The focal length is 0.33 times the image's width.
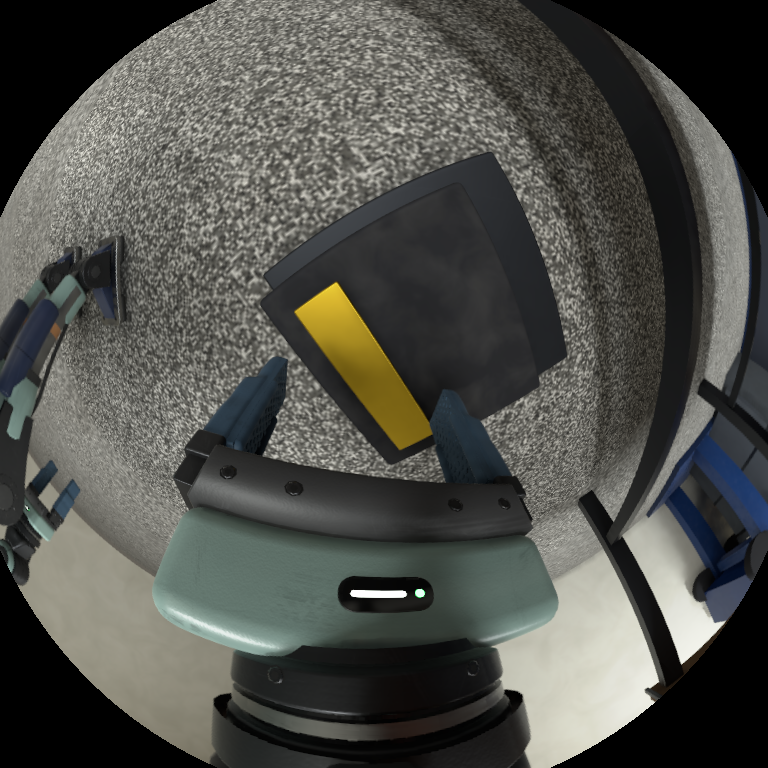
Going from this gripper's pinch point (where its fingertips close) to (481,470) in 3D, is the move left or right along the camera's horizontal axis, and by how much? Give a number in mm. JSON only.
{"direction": "right", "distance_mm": 53}

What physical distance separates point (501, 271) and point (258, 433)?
9.68 inches

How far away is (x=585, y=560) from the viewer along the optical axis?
131.7cm

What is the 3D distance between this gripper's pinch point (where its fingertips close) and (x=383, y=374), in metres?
0.099

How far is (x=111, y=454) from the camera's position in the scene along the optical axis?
0.432 metres

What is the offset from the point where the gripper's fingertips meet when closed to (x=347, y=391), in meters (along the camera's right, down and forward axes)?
(-0.027, 0.002, 0.116)

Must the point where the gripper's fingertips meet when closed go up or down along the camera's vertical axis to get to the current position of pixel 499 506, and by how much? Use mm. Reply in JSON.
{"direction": "down", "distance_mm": 31}

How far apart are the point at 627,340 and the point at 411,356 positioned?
0.506 meters

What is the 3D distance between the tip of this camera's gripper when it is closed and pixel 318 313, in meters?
0.106

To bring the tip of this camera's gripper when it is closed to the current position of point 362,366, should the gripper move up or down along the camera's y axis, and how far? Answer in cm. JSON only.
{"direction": "up", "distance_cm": 2.3}

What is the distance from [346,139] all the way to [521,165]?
23.8cm

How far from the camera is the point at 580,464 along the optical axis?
1.717 feet

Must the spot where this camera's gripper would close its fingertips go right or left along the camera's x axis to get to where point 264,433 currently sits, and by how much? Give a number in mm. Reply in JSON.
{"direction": "left", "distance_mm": 45}

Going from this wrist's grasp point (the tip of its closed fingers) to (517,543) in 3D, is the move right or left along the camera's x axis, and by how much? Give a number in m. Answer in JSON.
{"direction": "right", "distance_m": 0.049}

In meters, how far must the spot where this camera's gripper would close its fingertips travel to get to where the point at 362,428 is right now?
0.148

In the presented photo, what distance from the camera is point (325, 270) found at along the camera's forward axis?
0.684 ft

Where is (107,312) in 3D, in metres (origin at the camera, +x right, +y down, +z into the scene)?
(-0.488, -0.126, 0.236)

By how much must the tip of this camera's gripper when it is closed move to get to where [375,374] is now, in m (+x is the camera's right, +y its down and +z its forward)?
(0.004, -0.015, 0.097)

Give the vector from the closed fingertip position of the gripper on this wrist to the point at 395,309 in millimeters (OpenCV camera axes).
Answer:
(23, -76, 77)

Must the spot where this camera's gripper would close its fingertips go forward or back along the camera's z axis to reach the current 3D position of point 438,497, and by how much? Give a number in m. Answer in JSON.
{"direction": "back", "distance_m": 0.089}
